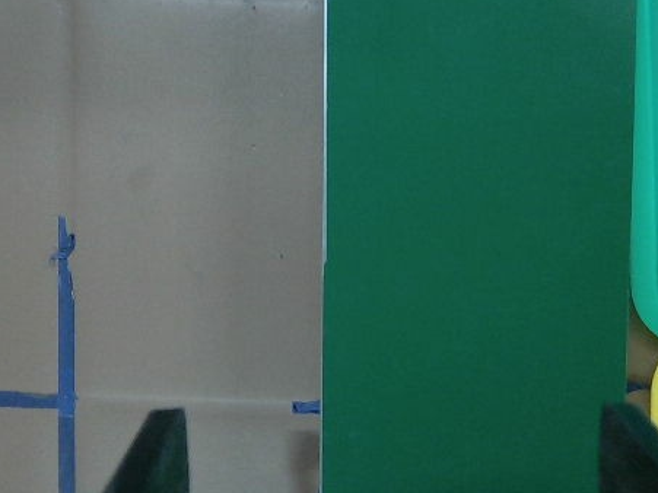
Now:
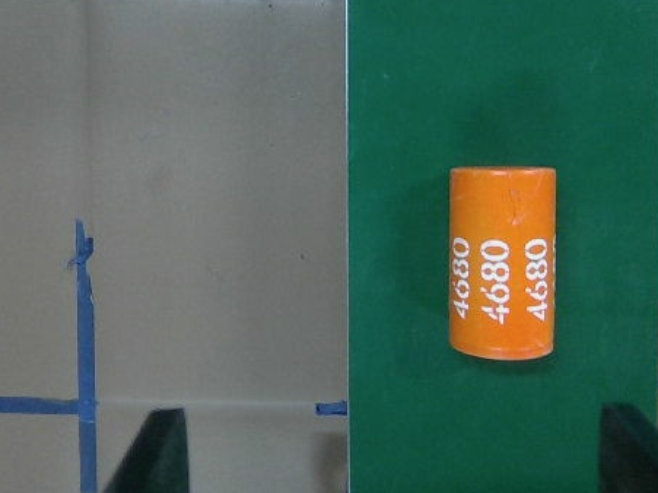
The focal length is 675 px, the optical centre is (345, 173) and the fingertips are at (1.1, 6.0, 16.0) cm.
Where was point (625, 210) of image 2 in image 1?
[595, 217]
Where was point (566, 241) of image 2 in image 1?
[538, 247]
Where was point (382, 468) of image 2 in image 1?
[354, 467]
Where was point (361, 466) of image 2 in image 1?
[332, 463]
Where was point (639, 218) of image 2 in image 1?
[609, 224]
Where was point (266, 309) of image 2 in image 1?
[244, 308]
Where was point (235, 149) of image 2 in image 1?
[217, 148]
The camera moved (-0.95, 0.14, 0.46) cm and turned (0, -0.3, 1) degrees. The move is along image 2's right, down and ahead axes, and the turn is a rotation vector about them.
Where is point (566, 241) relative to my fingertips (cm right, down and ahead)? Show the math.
Match in image 1: (538, 247)
Lens distortion: small
Corrected for the turn = (538, 247) rotated by (0, 0.3, -1) degrees = (543, 244)
Disparity in x = 543 − 566 = -23 px
Pixels from centre = 543 − 345 = 198 px
Depth = (focal length × move right − pixels from centre × move ahead) ÷ disparity = (675 × (-0.95) − 198 × 0.46) ÷ (-23) = (-641.25 − 91.08) ÷ (-23) = -732.33 ÷ (-23) = 31.8 cm
Right of the camera = (x − centre x) × depth ÷ focal length = (566 − 345) × 31.8 ÷ 675 = 10.4 cm
Down from the camera = (y − centre y) × depth ÷ focal length = (241 − 173) × 31.8 ÷ 675 = 3.2 cm
Offset = (right, down, depth) − fingertips = (10.4, 3.2, 31.8) − (1.1, 6.0, 16.0) = (9.3, -2.8, 15.8) cm
Would the fingertips close on that exact spot? no
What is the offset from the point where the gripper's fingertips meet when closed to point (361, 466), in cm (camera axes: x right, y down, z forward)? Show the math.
Match in image 1: (332, 463)
Lens distortion: small
Corrected for the turn = (332, 463) rotated by (0, 0.3, -1) degrees = (341, 463)
Disparity in x = 341 − 361 = -20 px
Pixels from centre = 341 − 345 = -4 px
Depth = (focal length × move right − pixels from centre × move ahead) ÷ disparity = (675 × (-0.95) − (-4) × 0.46) ÷ (-20) = (-641.25 − (-1.84)) ÷ (-20) = -639.41 ÷ (-20) = 32.0 cm
Right of the camera = (x − centre x) × depth ÷ focal length = (361 − 345) × 32.0 ÷ 675 = 0.8 cm
Down from the camera = (y − centre y) × depth ÷ focal length = (466 − 173) × 32.0 ÷ 675 = 13.9 cm
Offset = (right, down, depth) − fingertips = (0.8, 13.9, 32.0) − (1.1, 6.0, 16.0) = (-0.3, 7.9, 16.0) cm
Would the fingertips close on that exact spot? no
